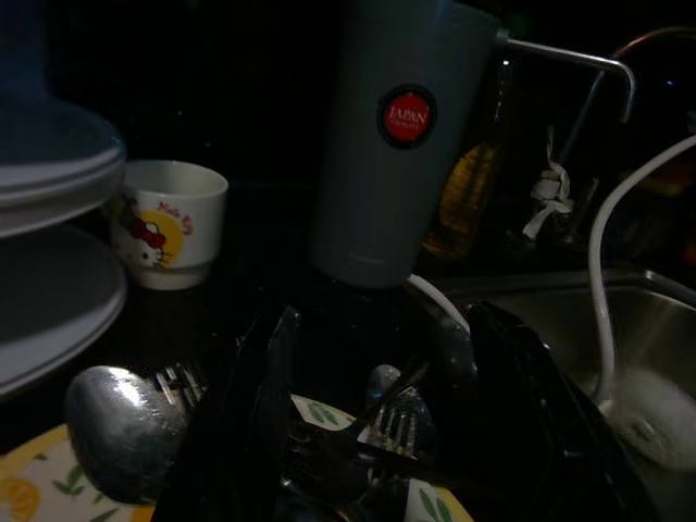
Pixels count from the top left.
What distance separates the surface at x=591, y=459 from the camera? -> 2.5in
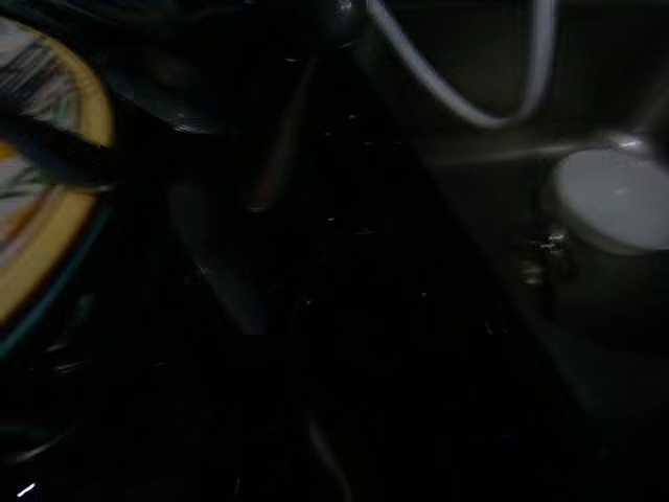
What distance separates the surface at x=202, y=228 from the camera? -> 4.3in
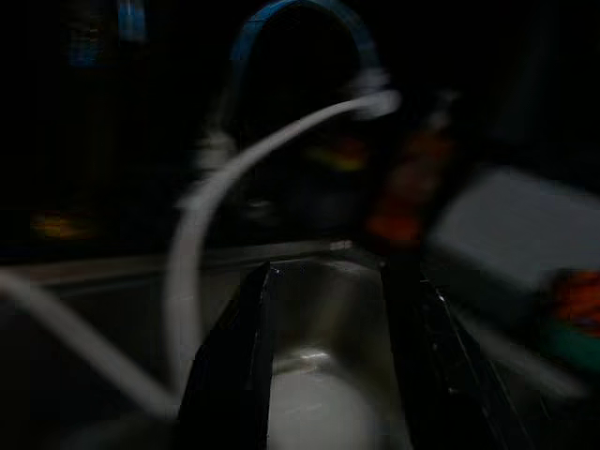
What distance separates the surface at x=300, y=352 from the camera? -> 24.2in
